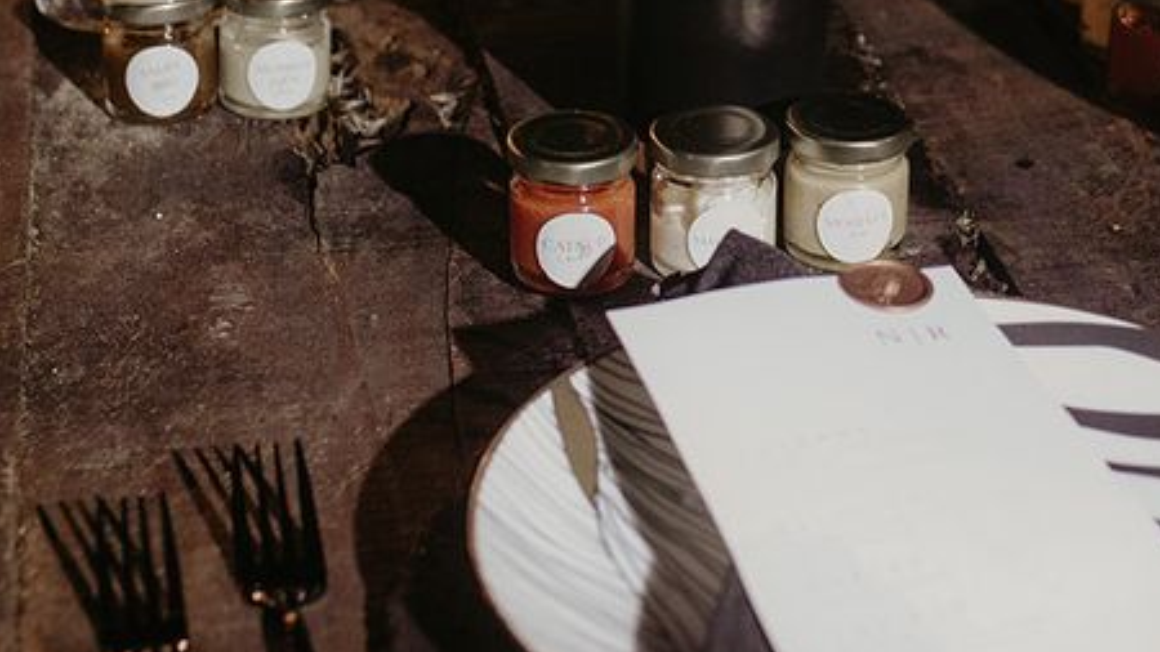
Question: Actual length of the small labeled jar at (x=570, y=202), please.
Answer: Approximately 6.0 cm.

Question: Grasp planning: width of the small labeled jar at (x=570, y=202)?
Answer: roughly 4.2 cm

